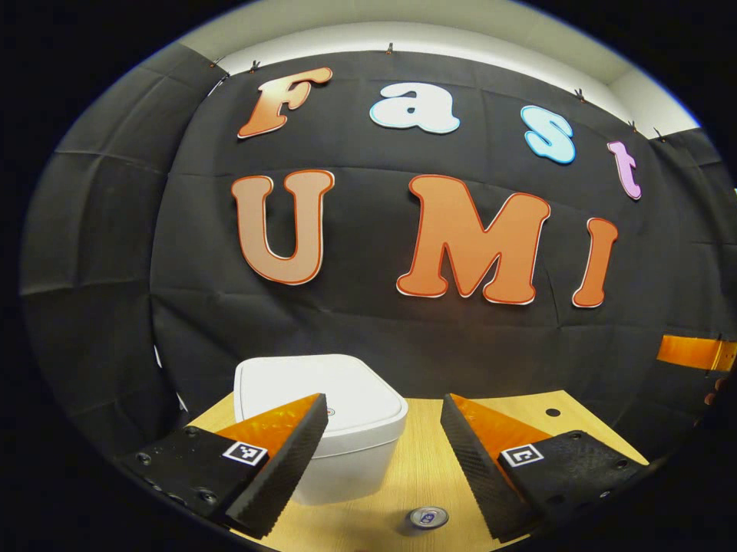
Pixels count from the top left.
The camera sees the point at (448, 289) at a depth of 561 mm.
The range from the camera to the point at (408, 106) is 508 mm.
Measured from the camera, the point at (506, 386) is 588 mm away.
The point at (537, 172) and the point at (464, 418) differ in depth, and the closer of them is the point at (464, 418).
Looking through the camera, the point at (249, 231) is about 593 mm away.
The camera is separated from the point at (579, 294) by 515 mm.
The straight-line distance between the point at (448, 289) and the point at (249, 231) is 537 mm.
